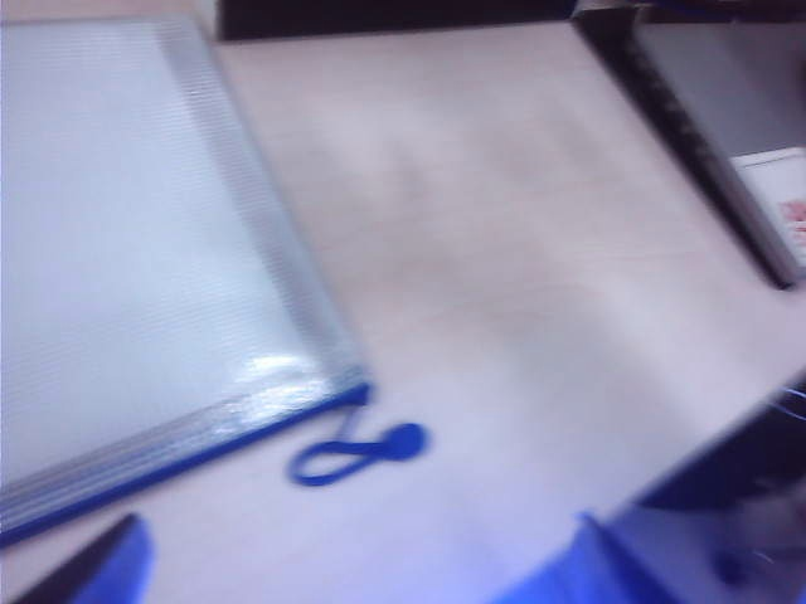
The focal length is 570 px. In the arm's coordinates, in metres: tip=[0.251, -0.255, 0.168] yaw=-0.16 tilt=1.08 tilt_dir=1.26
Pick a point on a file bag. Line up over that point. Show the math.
File bag: pixel (127, 251)
Where the gripper would land: (275, 597)
Gap right in the picture: about -0.084 m
Gap up in the picture: about 0.132 m
Picture right, in the arm's axes = (cos(yaw), sin(yaw)) = (cos(-0.16), sin(-0.16)) = (0.987, -0.159)
Picture up, in the arm's axes = (-sin(yaw), cos(yaw)) = (0.159, 0.987)
Move = gap right * picture right + gap up * picture up = -0.084 * (0.987, -0.159) + 0.132 * (0.159, 0.987) = (-0.062, 0.144) m
Goal = tip + move = (0.251, -0.255) + (-0.062, 0.144) = (0.189, -0.111) m
Length of the move = sqrt((-0.062)^2 + 0.144^2) = 0.157 m
Lined up before the move (within 0.02 m)? 0.157 >= 0.02, so no
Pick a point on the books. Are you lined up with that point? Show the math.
Books: pixel (743, 140)
Where the gripper would land: (275, 597)
Gap right in the picture: about 0.296 m
Gap up in the picture: about 0.315 m
Picture right, in the arm's axes = (cos(yaw), sin(yaw)) = (cos(-0.16), sin(-0.16)) = (0.987, -0.159)
Picture up, in the arm's axes = (-sin(yaw), cos(yaw)) = (0.159, 0.987)
Move = gap right * picture right + gap up * picture up = 0.296 * (0.987, -0.159) + 0.315 * (0.159, 0.987) = (0.342, 0.264) m
Goal = tip + move = (0.251, -0.255) + (0.342, 0.264) = (0.593, 0.009) m
Length of the move = sqrt(0.342^2 + 0.264^2) = 0.432 m
Lined up (within 0.02 m)? 0.432 >= 0.02, so no
